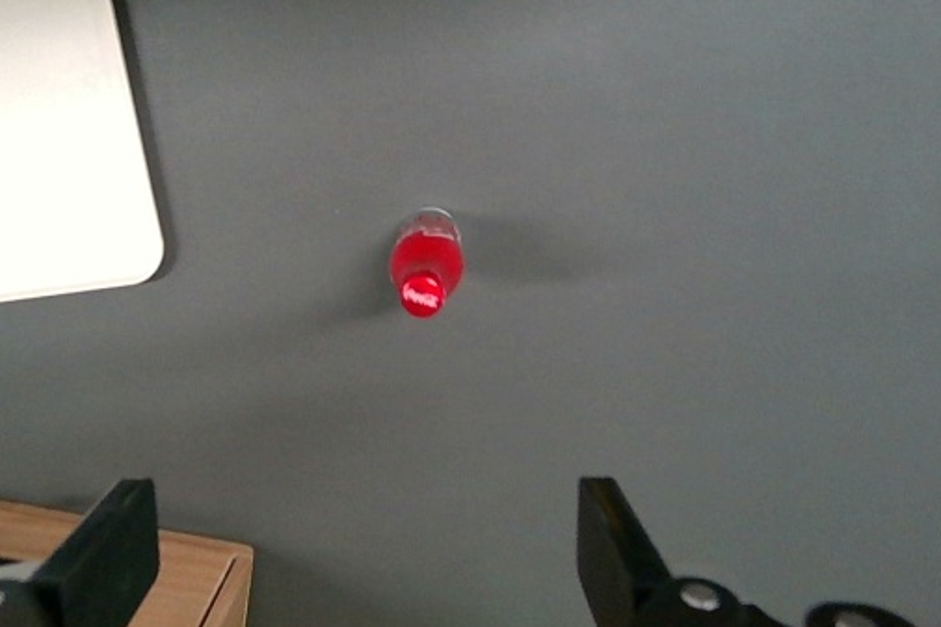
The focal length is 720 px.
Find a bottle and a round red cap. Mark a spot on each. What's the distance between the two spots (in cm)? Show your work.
Bottle: at (426, 253), depth: about 47.5 cm
Round red cap: at (423, 294), depth: about 42.5 cm
Difference across the image: about 2.4 cm
Depth difference = 47.5 - 42.5 = 5.0 cm
Distance = sqrt(difference across the image^2 + depth difference^2) = sqrt(2.4^2 + 5.0^2) = 5.5 cm
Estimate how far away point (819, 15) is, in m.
0.559
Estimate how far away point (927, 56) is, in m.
0.562
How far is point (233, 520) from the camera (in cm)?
67.4
